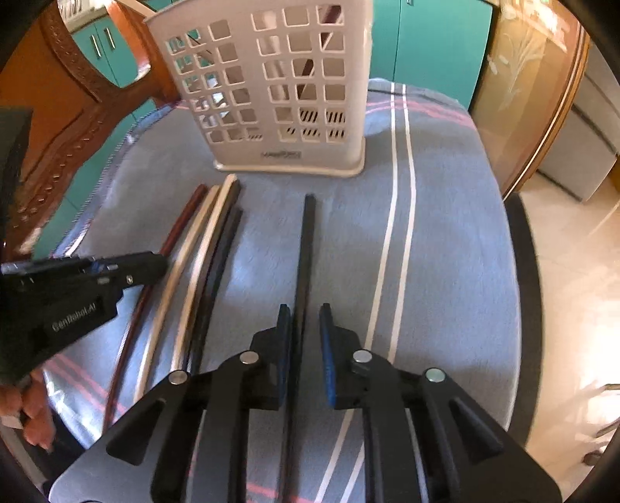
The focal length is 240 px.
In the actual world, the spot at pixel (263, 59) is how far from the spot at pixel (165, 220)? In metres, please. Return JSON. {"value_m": 0.144}
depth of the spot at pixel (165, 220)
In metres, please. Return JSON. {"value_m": 0.172}
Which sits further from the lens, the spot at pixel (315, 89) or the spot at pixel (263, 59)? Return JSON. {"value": "spot at pixel (315, 89)"}
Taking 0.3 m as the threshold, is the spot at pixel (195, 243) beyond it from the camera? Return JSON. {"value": false}
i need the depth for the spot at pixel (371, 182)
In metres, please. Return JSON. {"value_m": 0.167}
